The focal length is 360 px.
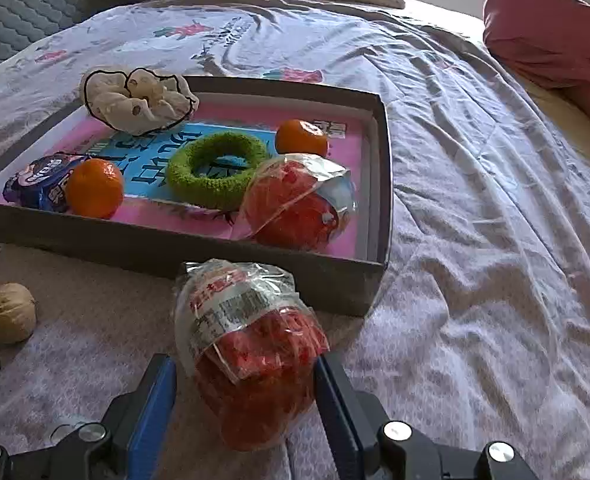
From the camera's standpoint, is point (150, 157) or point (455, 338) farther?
point (150, 157)

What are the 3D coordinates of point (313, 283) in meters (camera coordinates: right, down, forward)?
(0.009, 0.020, 0.168)

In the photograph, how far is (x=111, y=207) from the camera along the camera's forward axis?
0.676 ft

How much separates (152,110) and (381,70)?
0.320 meters

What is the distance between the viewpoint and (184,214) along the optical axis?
220 mm

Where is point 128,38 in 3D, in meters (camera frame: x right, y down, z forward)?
(-0.290, -0.383, 0.543)

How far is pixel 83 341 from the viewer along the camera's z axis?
0.150m

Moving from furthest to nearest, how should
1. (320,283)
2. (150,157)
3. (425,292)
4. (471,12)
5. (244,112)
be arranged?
(471,12) > (244,112) > (150,157) > (425,292) > (320,283)

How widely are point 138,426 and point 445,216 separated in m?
0.230

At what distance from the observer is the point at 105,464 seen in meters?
0.059

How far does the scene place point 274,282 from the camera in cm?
12.9

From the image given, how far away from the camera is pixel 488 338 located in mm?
171

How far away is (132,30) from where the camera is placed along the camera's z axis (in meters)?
0.583

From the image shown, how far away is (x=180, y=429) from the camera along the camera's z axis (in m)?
0.127

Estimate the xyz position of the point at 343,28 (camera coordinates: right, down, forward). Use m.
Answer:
(0.101, -0.392, 0.588)

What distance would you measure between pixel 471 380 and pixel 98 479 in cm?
16.2

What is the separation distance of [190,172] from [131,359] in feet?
0.409

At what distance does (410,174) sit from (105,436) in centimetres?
27.1

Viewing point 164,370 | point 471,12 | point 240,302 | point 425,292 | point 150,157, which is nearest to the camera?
point 164,370

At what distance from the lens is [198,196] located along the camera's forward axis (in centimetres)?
21.0

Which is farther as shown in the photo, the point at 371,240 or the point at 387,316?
the point at 371,240

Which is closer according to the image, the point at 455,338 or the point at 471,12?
the point at 455,338

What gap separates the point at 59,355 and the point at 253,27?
2.032 ft
